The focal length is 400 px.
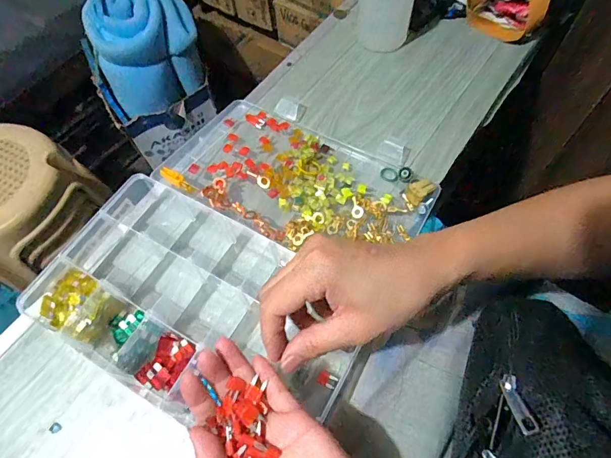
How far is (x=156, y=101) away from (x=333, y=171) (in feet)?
2.503

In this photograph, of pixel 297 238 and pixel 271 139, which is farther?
pixel 271 139

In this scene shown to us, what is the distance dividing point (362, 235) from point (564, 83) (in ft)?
1.611

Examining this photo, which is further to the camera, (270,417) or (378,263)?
(270,417)

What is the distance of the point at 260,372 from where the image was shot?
28.1 cm

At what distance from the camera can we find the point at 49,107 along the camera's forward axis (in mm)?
1145

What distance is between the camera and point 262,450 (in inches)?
9.89

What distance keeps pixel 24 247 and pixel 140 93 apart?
1.480ft

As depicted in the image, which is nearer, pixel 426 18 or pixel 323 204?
pixel 323 204

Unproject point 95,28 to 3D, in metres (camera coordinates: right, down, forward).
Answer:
(-0.467, -0.447, 0.883)

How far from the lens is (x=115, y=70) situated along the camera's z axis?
3.099ft

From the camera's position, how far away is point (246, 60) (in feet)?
4.108

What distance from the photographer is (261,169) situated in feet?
1.423

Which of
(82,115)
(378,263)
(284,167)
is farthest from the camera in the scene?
(82,115)

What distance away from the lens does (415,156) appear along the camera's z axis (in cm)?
46.2

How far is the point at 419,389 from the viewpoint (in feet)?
1.085

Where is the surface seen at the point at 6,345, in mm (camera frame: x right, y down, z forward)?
(-286, 111, 378)

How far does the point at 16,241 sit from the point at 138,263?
1.965 feet

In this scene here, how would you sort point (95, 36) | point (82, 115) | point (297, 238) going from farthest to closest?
point (82, 115) → point (95, 36) → point (297, 238)

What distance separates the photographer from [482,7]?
0.539 m

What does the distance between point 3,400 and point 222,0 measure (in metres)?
1.044

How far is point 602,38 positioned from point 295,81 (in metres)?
0.435

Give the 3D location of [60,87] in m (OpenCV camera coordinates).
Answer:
(-0.709, -0.409, 1.145)
